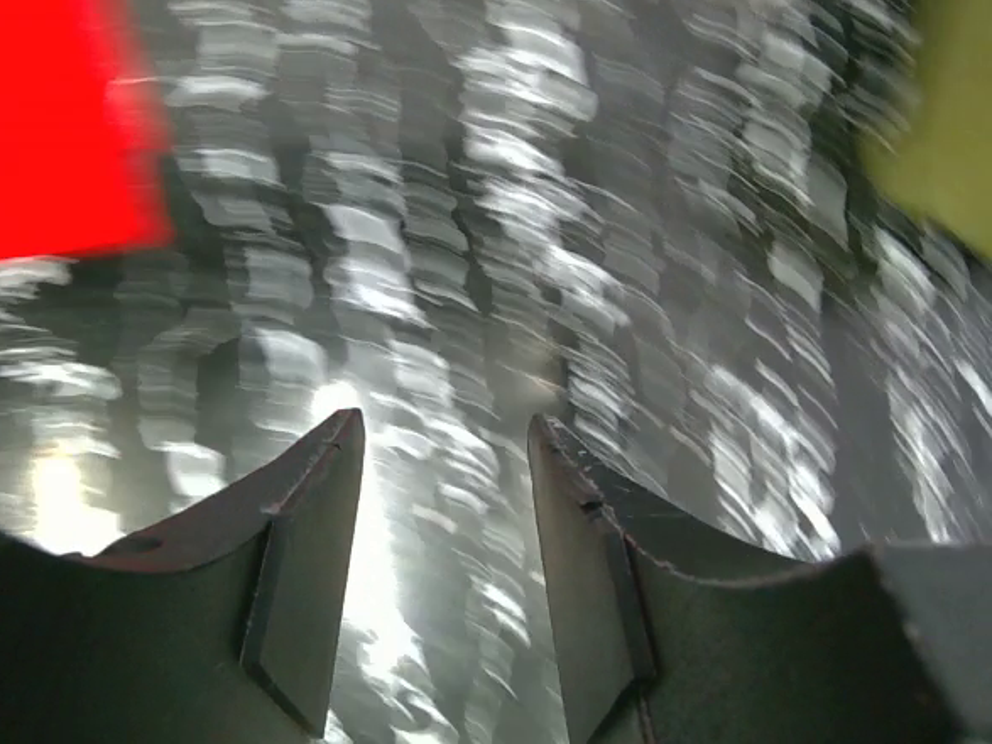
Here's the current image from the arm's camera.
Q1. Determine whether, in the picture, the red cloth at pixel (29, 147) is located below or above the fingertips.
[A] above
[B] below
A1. A

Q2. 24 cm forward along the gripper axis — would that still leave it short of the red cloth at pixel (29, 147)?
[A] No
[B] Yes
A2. A

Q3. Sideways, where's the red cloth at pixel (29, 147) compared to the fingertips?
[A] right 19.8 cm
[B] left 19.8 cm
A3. B

